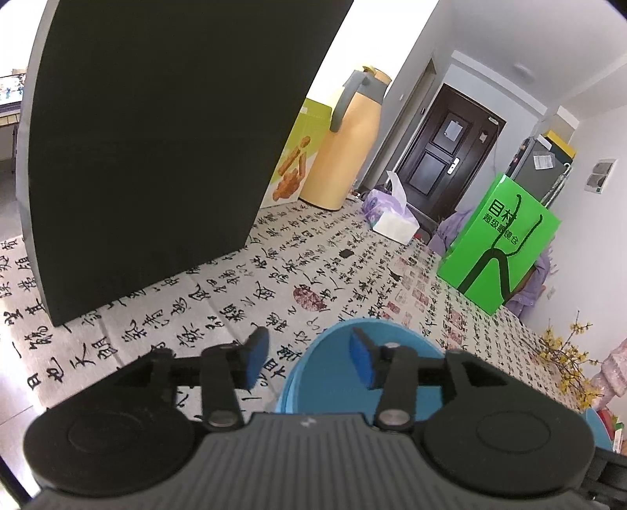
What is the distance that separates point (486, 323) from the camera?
0.551 meters

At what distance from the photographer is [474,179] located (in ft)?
13.803

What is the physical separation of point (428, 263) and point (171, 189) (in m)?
0.597

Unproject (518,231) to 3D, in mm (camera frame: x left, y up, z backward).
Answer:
(-453, 64, -517)

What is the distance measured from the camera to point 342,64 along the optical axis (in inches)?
98.44

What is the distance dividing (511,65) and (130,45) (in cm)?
453.4

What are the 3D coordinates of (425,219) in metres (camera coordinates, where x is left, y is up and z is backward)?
(-1.840, 0.667, -4.399)

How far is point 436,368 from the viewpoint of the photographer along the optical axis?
0.292 ft

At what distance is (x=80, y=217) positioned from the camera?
0.153 meters

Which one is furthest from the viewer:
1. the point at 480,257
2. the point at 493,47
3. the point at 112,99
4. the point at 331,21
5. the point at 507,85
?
the point at 507,85

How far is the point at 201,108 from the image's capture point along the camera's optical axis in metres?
0.189

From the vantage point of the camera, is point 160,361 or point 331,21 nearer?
point 160,361

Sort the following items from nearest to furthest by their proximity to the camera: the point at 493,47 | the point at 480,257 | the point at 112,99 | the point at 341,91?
the point at 112,99 → the point at 341,91 → the point at 480,257 → the point at 493,47

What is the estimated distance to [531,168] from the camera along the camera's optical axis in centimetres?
234.7

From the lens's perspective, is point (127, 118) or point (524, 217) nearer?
point (127, 118)

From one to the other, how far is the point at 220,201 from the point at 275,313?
133mm

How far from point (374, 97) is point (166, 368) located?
59.6 cm

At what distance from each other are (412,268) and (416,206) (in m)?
4.629

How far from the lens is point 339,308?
374 millimetres

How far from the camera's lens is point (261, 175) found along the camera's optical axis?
314 millimetres

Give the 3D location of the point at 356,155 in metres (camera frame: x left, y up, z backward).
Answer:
(-0.095, 0.216, -0.570)

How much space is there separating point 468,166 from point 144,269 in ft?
16.783

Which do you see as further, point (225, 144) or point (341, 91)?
point (341, 91)
